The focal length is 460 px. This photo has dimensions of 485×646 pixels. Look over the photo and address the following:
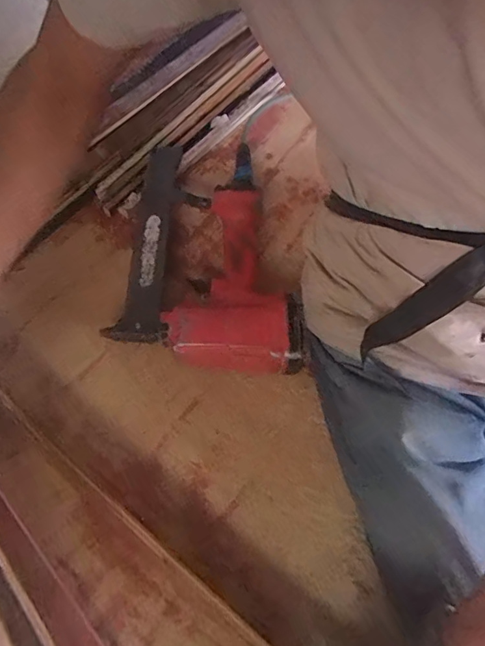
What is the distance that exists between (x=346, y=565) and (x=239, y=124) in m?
0.636

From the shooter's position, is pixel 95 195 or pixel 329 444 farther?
pixel 95 195

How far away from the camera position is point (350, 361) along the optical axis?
0.503 m

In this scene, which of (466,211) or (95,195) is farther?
(95,195)

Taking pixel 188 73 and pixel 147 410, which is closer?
pixel 147 410

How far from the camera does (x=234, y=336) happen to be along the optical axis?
0.529 metres

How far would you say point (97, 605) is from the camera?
48.6 cm

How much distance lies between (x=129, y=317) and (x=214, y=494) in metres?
0.223

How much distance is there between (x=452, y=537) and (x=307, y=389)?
0.201 metres

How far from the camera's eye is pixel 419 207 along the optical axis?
372 millimetres

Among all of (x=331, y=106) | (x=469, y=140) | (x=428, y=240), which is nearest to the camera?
(x=469, y=140)

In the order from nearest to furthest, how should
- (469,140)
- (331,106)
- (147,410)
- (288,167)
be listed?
(469,140) < (331,106) < (147,410) < (288,167)

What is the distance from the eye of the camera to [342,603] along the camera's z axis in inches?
20.42

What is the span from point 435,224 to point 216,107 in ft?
1.626

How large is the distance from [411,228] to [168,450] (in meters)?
0.359

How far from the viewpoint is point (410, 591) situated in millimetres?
458

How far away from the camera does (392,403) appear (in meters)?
0.470

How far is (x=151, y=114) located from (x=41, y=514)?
590mm

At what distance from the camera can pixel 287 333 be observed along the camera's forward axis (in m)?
0.521

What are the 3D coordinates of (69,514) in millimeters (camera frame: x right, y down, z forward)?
(-188, 203, 511)

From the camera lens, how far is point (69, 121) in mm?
370

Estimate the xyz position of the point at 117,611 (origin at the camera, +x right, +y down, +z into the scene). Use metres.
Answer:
(-0.127, 0.283, 0.489)

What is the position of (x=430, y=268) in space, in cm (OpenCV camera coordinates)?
(16.1, -5.0, 40.8)
